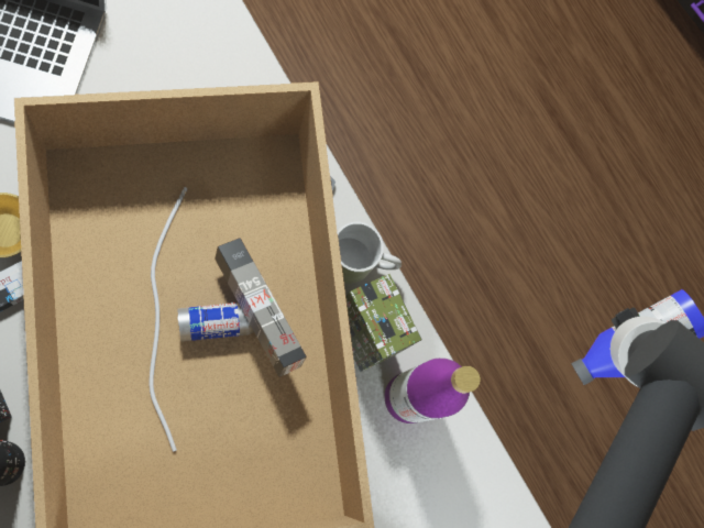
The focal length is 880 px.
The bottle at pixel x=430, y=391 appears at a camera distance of 4 feet.
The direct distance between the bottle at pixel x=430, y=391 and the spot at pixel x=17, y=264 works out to 2 feet.
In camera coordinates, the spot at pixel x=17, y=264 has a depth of 4 feet.
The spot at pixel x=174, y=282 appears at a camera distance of 4 feet.
